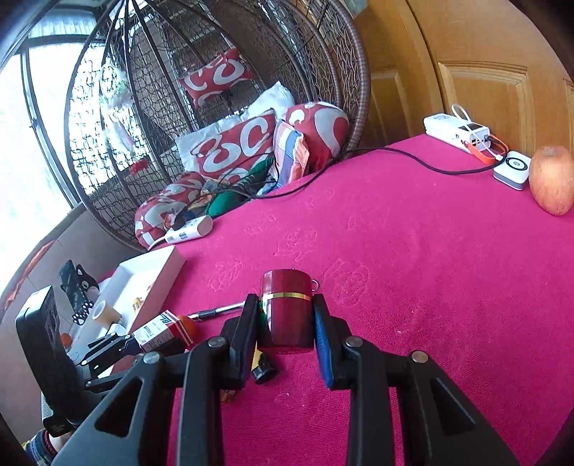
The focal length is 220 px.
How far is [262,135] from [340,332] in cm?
83.8

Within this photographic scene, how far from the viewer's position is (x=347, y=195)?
13.11 inches

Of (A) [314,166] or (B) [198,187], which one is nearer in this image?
(A) [314,166]

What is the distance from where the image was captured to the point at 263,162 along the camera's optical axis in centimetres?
70.9

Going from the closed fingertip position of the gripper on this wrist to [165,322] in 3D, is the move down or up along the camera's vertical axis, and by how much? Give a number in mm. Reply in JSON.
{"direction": "down", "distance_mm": 40}

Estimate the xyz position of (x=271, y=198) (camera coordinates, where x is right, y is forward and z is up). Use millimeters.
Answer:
(-26, 440, 88)

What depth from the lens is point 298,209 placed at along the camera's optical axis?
1.199 feet

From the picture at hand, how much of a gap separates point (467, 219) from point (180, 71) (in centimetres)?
116.8

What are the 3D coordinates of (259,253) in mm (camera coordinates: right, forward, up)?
(-36, 321, -18)

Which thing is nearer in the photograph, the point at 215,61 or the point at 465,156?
the point at 465,156

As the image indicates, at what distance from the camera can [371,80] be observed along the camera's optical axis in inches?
21.07

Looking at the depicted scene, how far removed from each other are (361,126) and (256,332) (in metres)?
0.45

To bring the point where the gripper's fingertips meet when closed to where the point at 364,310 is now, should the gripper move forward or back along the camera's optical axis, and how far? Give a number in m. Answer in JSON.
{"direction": "forward", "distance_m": 0.055}

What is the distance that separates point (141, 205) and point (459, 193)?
80.1 cm

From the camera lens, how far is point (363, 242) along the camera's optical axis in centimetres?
24.6

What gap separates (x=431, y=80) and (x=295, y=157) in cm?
38.0

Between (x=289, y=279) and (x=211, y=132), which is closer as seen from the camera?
(x=289, y=279)

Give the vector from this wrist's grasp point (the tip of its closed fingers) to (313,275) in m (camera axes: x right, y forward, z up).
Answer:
(0.031, 0.116, -0.001)

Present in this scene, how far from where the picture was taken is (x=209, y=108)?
900 mm

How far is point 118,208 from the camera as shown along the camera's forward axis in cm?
63.2

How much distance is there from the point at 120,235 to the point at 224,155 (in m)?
0.49

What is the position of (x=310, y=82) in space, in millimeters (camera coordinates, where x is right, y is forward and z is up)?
(97, 674, 600)

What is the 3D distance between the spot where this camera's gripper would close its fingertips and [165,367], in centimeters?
8.1

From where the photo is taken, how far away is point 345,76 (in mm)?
469

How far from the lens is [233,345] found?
7.6 centimetres

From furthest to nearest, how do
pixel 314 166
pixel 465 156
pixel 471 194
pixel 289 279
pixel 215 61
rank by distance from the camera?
pixel 215 61 → pixel 314 166 → pixel 465 156 → pixel 471 194 → pixel 289 279

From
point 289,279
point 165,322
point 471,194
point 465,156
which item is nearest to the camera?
point 289,279
